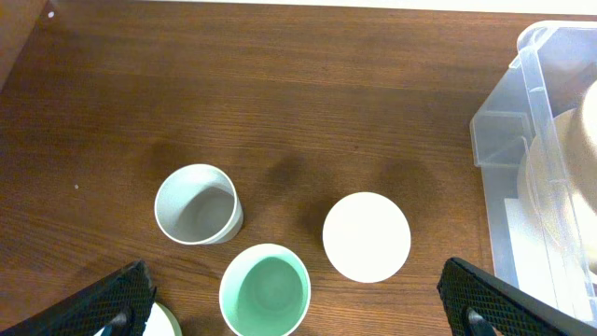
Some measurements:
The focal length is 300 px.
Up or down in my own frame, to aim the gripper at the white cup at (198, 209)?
down
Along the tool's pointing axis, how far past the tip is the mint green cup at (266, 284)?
~171 millimetres
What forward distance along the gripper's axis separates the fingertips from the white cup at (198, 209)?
~231 millimetres
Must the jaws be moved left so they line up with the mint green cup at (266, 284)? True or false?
true
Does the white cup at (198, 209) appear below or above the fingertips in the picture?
above
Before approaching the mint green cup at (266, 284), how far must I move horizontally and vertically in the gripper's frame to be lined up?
35 millimetres left / 187 millimetres down
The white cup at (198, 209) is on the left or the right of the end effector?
left
